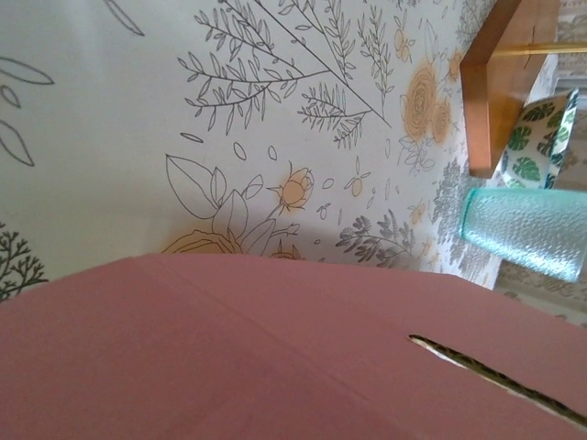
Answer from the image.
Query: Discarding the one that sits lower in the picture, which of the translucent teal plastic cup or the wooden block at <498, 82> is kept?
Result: the wooden block
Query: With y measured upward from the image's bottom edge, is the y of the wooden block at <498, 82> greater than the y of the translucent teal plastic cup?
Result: yes
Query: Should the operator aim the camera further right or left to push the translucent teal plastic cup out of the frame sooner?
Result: left
